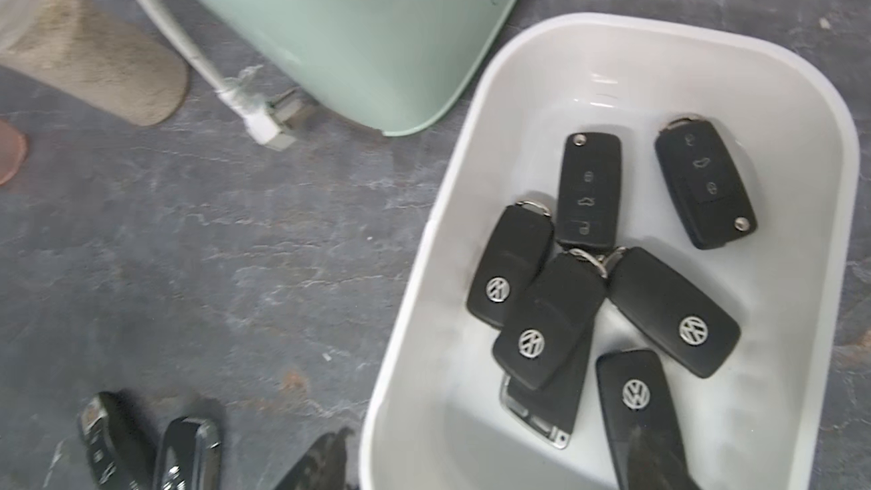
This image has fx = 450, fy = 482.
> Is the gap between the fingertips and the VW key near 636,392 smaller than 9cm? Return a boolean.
False
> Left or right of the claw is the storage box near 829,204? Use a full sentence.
The lateral correction needed for the storage box near 829,204 is to the right.
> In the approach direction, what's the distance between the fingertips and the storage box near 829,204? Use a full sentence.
The along-axis distance from the fingertips to the storage box near 829,204 works out to 9.8cm.
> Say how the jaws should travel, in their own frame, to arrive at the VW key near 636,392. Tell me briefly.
Shift 7.2cm to the right, 9.2cm down and 9.1cm forward.
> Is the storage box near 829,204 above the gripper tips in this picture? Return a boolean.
True.
